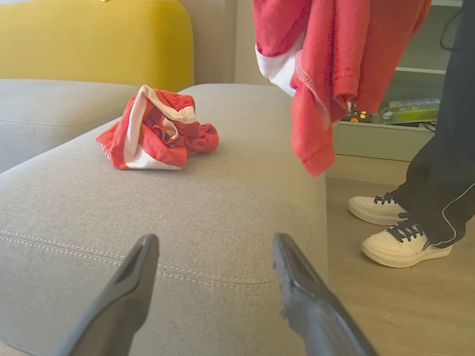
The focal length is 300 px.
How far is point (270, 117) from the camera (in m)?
0.706
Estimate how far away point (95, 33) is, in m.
1.144
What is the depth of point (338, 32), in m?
0.201
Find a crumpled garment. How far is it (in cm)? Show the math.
Location: (157, 129)
Edge pixels: (114, 167), (194, 106)
Size in the image = sqrt((194 - 114)^2 + (167 - 106)^2) = 101 px
Real size: about 15.2 cm
Depth = focal length * real size / size in the image = 300 * 15.2 / 101 = 45.1 cm
